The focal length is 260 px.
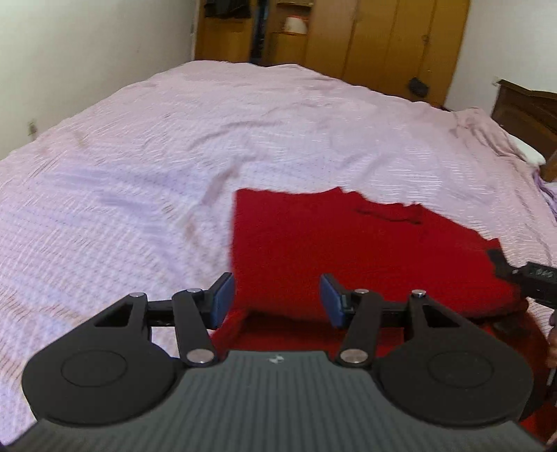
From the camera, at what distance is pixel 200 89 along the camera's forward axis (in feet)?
2.463

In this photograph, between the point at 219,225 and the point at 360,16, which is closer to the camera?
the point at 219,225

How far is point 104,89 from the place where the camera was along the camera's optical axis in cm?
157.8

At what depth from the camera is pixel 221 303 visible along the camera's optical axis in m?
0.111

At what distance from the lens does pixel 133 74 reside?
1.851 metres

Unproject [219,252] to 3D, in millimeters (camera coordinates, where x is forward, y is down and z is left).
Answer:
(278, 30, 62)

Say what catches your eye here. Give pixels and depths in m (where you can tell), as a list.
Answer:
- dark wooden headboard (529, 115)
- small red garment (348, 250): 0.294 m
- pink bedspread (174, 156)

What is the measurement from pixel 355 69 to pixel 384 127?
81.95 inches

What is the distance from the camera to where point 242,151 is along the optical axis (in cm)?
44.3

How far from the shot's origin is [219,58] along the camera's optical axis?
268.6 centimetres

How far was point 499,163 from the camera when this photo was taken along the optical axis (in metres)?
0.720

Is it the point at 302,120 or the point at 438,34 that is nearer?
the point at 302,120

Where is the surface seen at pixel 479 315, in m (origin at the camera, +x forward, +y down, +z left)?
(0.226, 0.108, -0.237)

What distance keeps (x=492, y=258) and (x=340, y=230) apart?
25.6 cm

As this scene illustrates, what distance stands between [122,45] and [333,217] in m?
2.383

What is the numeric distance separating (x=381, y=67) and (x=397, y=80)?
23.2 cm

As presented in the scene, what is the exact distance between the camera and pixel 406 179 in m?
0.467

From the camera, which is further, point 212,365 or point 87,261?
point 87,261
